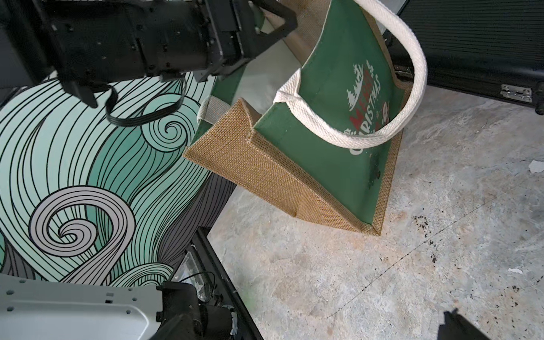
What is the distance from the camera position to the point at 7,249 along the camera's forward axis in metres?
0.583

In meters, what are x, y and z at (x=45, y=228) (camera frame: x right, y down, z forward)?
(-0.461, 0.116, 0.601)

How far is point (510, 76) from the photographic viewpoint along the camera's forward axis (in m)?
0.260

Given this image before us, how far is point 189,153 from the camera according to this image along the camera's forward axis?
1.038 feet

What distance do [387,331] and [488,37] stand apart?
1.193ft

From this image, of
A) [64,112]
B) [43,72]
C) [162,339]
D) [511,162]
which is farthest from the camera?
[64,112]

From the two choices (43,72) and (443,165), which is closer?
(43,72)

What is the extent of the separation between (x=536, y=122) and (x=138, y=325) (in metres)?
0.572

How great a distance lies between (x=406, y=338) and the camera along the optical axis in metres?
0.275

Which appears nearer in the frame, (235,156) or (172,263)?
(235,156)

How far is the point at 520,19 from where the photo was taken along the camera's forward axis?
10.63 inches

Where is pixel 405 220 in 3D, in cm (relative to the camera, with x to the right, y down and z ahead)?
(18.7, 6.6, 33.4)

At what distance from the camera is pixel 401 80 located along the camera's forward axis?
1.387 feet

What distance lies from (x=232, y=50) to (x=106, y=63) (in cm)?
9.9

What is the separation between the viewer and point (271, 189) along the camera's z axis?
410 mm

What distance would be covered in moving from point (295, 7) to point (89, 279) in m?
0.711

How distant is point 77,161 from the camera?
1.942 ft

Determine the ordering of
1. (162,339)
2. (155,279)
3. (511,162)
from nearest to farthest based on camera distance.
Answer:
(162,339) → (511,162) → (155,279)

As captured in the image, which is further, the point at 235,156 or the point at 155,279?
the point at 155,279

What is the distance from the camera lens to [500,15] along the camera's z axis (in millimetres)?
290

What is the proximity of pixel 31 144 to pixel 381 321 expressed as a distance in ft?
2.198

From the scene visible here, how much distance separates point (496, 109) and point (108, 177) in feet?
2.397

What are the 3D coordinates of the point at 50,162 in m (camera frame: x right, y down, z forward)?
(-0.425, -0.012, 0.573)
